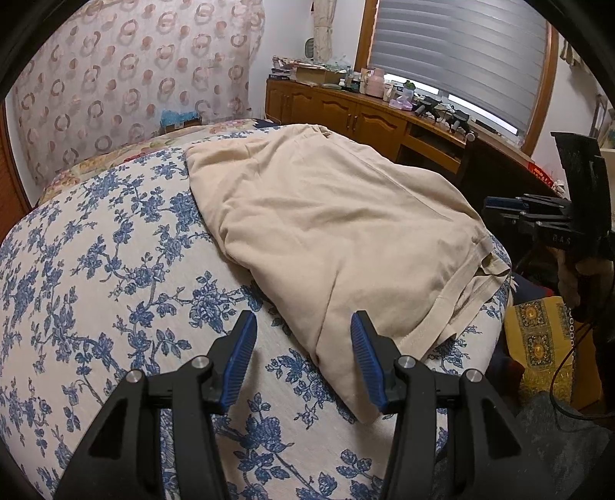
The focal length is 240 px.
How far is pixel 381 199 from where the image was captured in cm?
22.8

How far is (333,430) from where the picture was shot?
105 mm

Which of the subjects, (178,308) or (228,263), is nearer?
(178,308)

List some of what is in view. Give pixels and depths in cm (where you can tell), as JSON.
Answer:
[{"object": "yellow patterned cloth", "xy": [538, 345]}, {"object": "beige garment", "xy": [338, 230], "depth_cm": 19.0}, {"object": "wooden cabinet", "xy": [346, 115], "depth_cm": 136.2}, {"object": "blue-flowered bedspread", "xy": [95, 269]}]

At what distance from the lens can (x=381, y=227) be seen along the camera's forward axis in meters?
0.197

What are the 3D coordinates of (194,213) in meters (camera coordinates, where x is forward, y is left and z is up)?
(0.217, 0.110, 0.042)

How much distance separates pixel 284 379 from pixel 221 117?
2229 mm

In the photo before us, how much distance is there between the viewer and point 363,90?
4.739 ft

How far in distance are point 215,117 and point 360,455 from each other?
2.273 m

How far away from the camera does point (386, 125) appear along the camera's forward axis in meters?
1.181

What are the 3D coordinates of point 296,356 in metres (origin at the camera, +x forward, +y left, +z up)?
(0.136, 0.005, -0.062)

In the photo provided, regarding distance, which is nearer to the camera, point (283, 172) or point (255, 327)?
point (255, 327)

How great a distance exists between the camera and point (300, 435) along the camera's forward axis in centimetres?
10.2

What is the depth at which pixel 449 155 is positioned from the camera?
3.221 feet

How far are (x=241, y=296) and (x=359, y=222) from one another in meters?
0.115

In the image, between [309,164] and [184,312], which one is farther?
[309,164]

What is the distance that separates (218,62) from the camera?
1.391 metres

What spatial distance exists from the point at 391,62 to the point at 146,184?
1.960 metres
